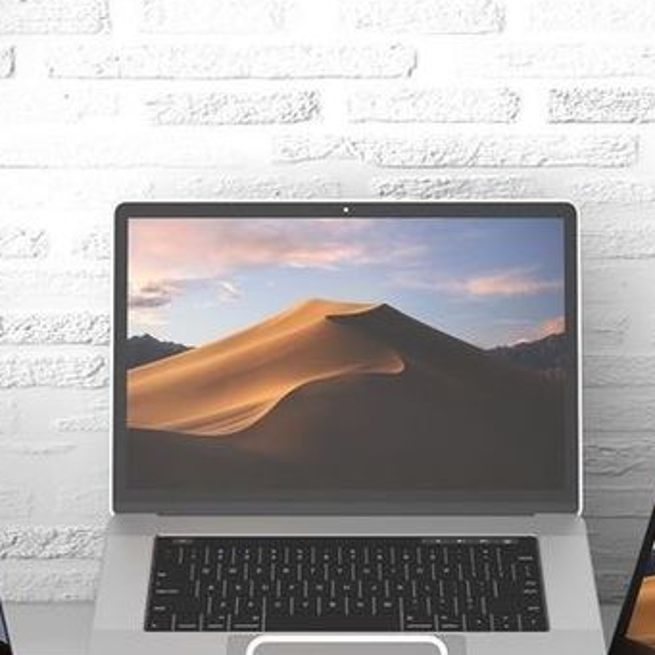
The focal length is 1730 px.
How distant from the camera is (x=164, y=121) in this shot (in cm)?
177

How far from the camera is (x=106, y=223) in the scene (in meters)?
1.78

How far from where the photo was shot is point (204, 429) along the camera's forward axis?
1655 mm

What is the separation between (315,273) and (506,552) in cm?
33

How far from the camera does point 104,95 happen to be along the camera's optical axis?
5.79 ft

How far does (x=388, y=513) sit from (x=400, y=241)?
26cm

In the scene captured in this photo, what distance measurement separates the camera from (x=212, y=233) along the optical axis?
1.68m

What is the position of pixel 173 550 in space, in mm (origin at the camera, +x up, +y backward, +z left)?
(-205, -1577, 141)

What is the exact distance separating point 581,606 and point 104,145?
68 centimetres

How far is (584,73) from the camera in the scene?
5.77 ft

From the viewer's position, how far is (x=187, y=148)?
1.77 meters

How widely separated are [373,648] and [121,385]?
0.39m

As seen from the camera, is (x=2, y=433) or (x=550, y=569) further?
(x=2, y=433)

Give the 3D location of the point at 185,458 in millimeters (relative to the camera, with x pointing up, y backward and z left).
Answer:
(-125, -1654, 136)

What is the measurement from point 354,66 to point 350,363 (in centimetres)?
31

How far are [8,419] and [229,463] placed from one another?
0.96ft

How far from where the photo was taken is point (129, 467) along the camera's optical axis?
1.65 meters

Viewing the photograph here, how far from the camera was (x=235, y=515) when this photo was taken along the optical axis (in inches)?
64.8

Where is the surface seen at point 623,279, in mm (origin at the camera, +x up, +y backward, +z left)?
(49, -1783, -305)
